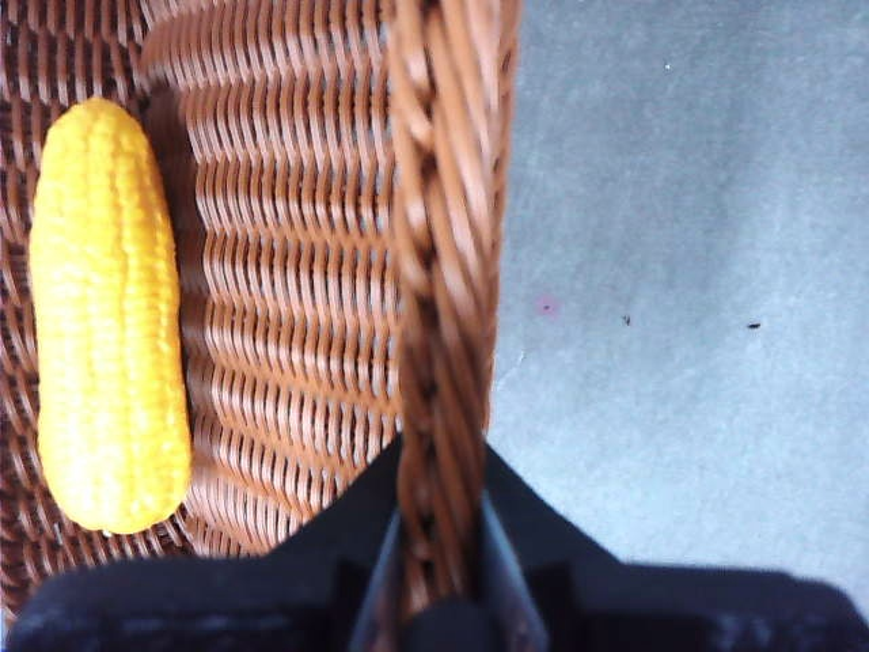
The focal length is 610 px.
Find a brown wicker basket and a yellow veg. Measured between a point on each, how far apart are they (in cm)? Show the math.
Brown wicker basket: pixel (281, 109), depth ≈ 18.0 cm
Yellow veg: pixel (103, 277), depth ≈ 19.5 cm
Offset across the image ≈ 7.7 cm
Depth offset = 19.5 − 18.0 = 1.5 cm
Straight-line distance = √(offset across the image² + depth offset²) = √(7.7² + 1.5²) = 7.8 cm
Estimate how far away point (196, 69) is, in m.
0.201
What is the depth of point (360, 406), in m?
0.176
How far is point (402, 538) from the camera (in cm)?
9.1
